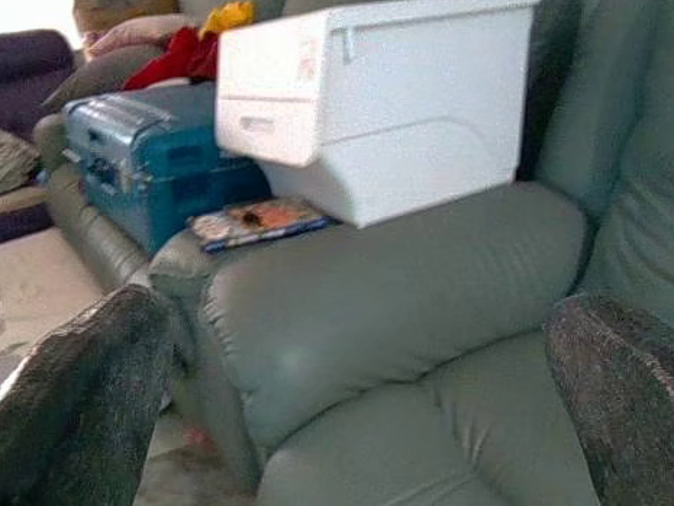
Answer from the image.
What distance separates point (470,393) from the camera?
around 75.9 cm

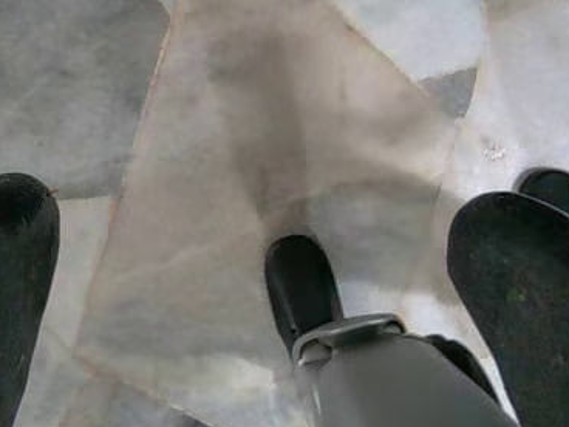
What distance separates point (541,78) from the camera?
around 65.5 cm

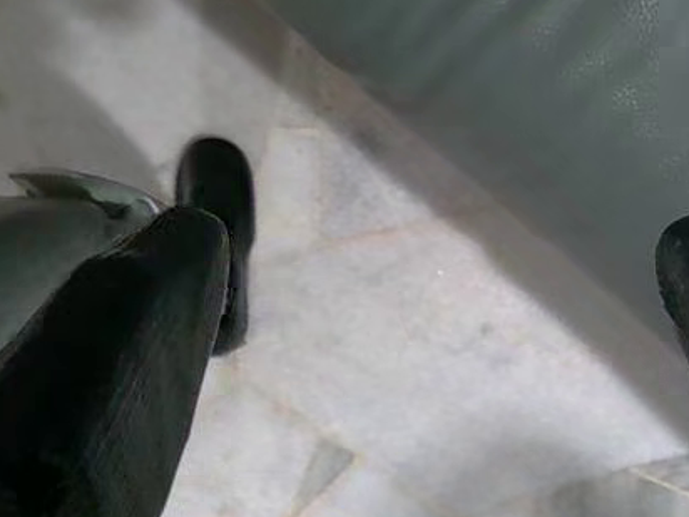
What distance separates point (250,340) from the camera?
around 66.7 cm

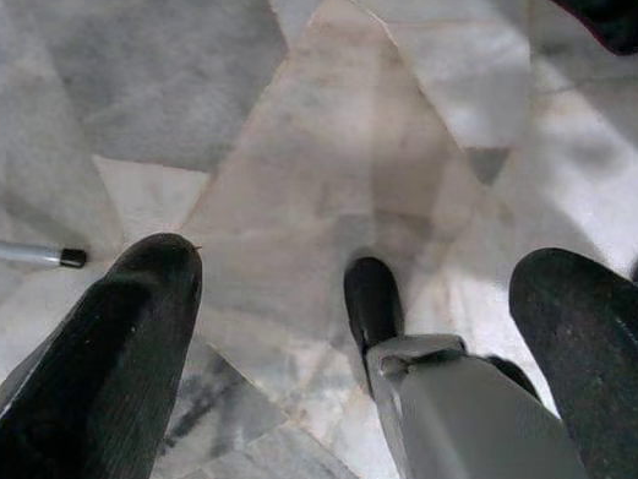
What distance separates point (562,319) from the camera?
around 8.4 cm

